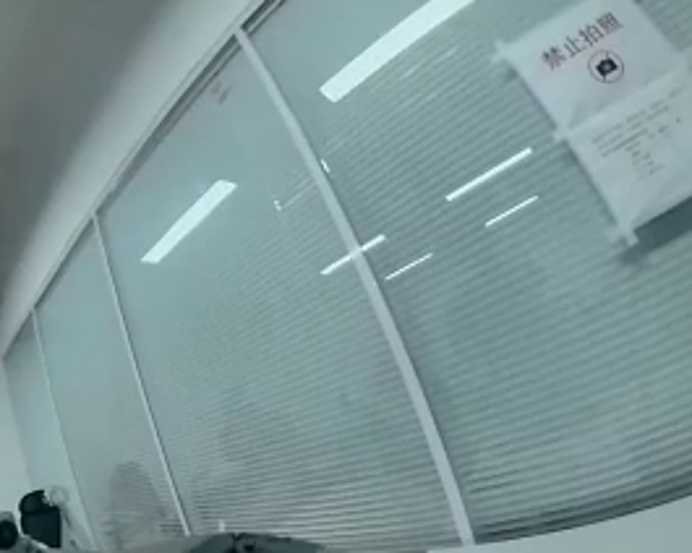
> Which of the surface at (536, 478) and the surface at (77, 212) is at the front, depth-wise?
the surface at (536, 478)
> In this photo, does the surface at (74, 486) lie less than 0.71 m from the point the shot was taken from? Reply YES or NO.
NO
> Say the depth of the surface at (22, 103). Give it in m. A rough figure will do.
1.9 m
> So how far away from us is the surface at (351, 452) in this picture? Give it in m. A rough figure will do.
1.0 m
